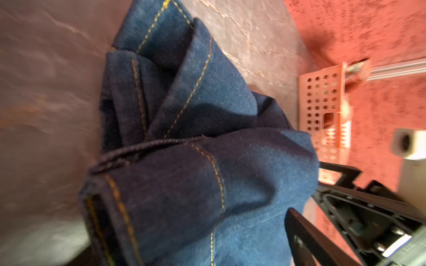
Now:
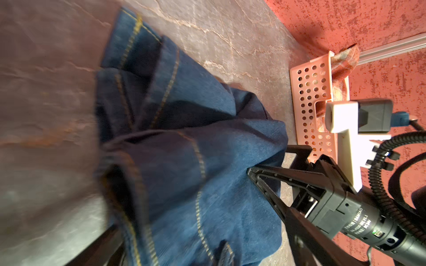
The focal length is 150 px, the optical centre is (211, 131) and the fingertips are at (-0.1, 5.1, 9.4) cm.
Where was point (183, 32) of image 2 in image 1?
[200, 10]
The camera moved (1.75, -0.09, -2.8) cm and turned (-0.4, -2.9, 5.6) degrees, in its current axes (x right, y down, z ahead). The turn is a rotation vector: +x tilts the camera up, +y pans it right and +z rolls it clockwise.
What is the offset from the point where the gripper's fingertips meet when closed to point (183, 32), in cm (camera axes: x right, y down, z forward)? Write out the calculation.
Match in image 1: (200, 10)
Lens distortion: small
With the camera's turn undone = (200, 10) rotated by (0.4, 2.9, -5.6) degrees = (196, 10)
Disparity in y = 10 - 32 = -22 px
Pixels from centre = 10 - 131 = -121 px
Depth = (focal length · move down - pixels from centre · move ahead) / disparity = (150 · (-0.09) - (-121) · (-2.8)) / (-22) = (-13.5 - 338.8) / (-22) = -352.3 / (-22) = 16.0 cm
Right of the camera ≈ -3.0 cm
Down from the camera ≈ -10.0 cm
From the fingertips = (right, down, depth) - fingertips = (-3.0, -10.0, 16.0) - (-0.1, 5.1, 9.4) = (-2.9, -15.1, 6.6) cm
Between the fingers? no
